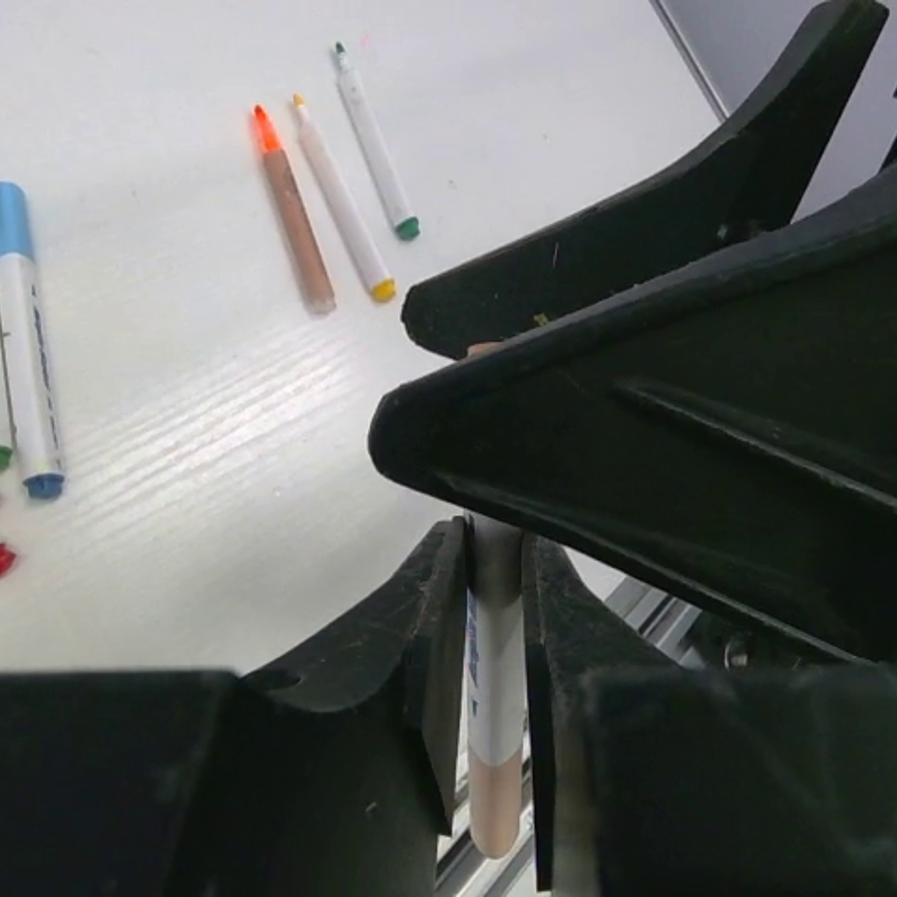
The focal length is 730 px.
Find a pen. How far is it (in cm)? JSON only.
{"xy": [314, 275], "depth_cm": 34.1}
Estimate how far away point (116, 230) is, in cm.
30.2
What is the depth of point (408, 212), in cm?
37.8
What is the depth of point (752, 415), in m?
0.100
